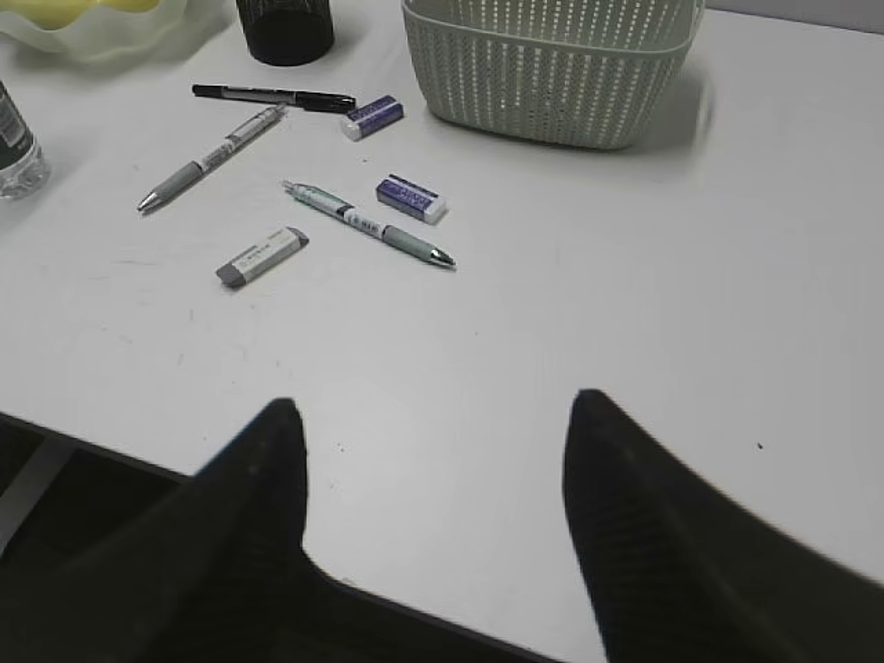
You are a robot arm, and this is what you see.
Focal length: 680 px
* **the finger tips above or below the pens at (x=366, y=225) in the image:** below
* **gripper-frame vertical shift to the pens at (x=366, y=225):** down by 7 cm
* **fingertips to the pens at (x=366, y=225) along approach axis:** 35 cm
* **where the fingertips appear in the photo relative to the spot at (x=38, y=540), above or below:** above
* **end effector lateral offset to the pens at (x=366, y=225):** left by 4 cm
